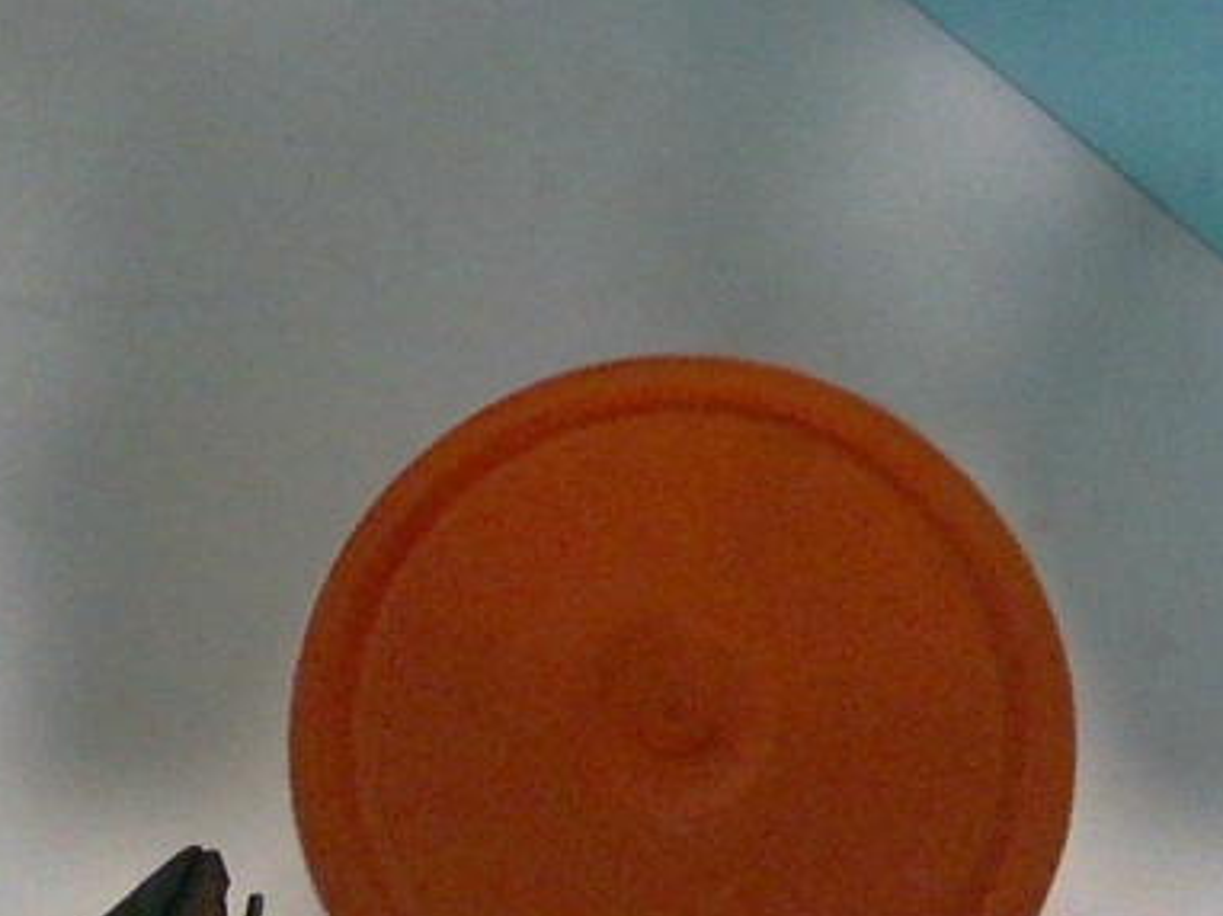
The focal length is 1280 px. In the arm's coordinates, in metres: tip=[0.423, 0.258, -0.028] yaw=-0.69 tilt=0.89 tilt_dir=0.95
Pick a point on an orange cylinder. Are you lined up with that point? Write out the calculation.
Orange cylinder: at (686, 738)
Going straight down, the gripper lands at: (688, 858)
Gap right in the image ≈ 0.000 m
Gap up in the image ≈ 0.003 m
Image right, in the arm's axes = (cos(yaw), sin(yaw)) = (cos(-0.69), sin(-0.69)) = (0.771, -0.637)
Image up, in the arm's axes = (-sin(yaw), cos(yaw)) = (0.637, 0.771)
Move = gap right · image right + gap up · image up = 0.000 · (0.771, -0.637) + 0.003 · (0.637, 0.771) = (0.002, 0.002) m
Target = tip + move = (0.423, 0.258) + (0.002, 0.002) = (0.425, 0.260) m
Distance to move = √(0.002² + 0.002²) = 0.003 m
Lined up (within 0.02 m)? 0.003 < 0.02, so yes
